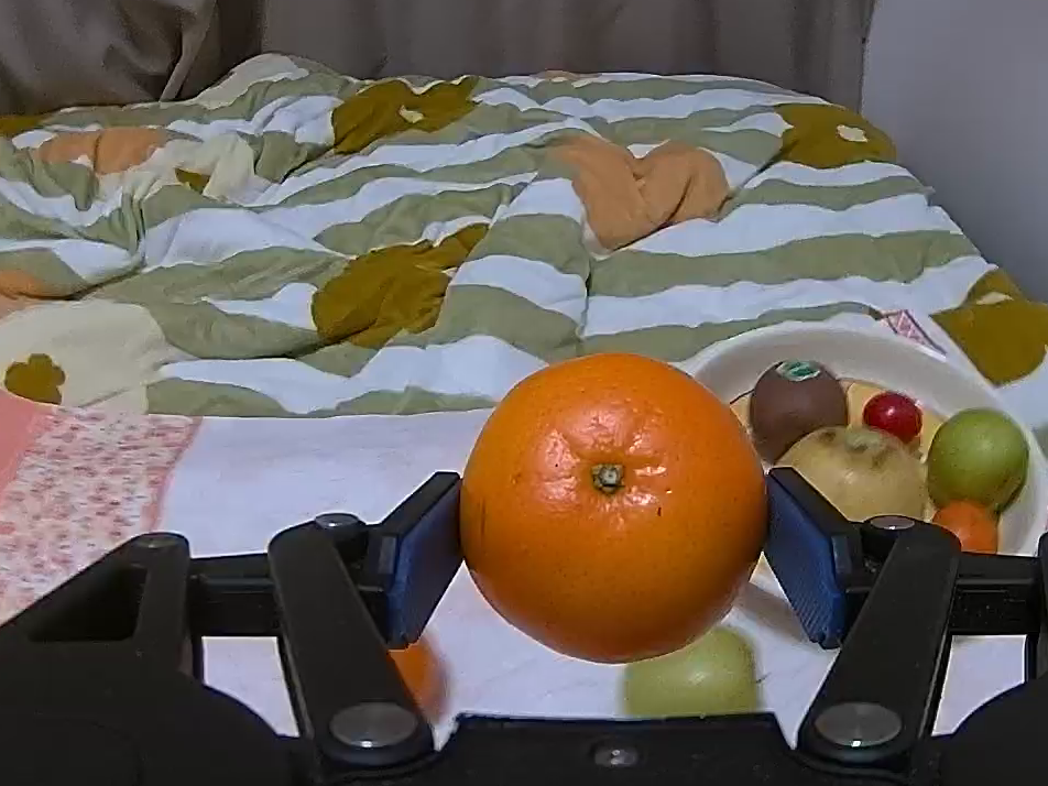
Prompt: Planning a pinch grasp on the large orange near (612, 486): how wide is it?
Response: roughly 2.0 inches

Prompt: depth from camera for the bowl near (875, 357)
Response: roughly 18.2 inches

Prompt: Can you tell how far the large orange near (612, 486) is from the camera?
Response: roughly 5.0 inches

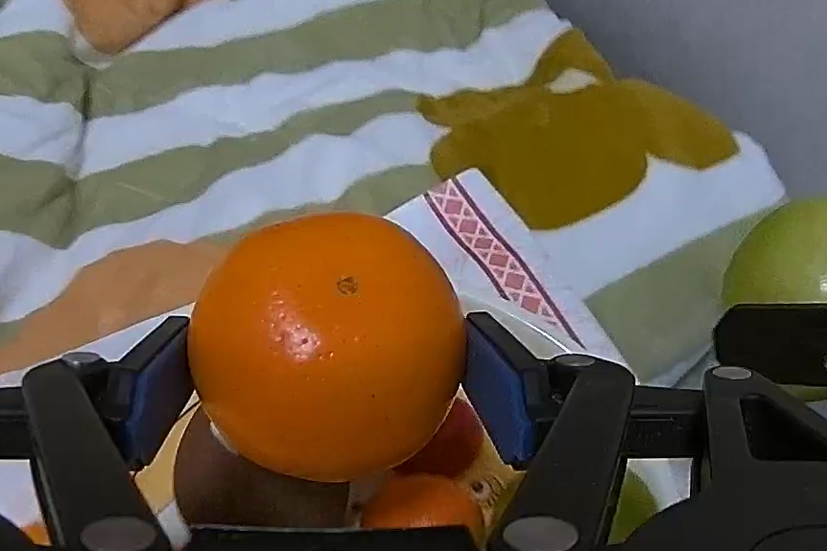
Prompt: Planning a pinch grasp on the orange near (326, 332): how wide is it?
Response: roughly 2.1 inches

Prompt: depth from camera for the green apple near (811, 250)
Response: roughly 5.7 inches

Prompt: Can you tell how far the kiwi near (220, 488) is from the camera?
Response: roughly 7.3 inches

